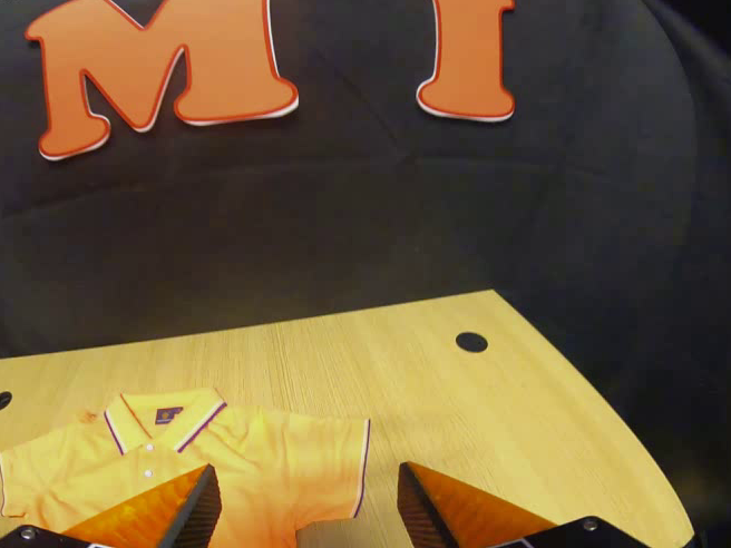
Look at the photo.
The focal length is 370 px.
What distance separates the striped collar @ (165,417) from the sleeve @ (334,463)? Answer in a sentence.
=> My estimate is 23.9 cm.
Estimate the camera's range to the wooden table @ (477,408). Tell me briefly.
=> Estimated at 41.5 cm.
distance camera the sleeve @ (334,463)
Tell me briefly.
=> About 33.4 cm from the camera.
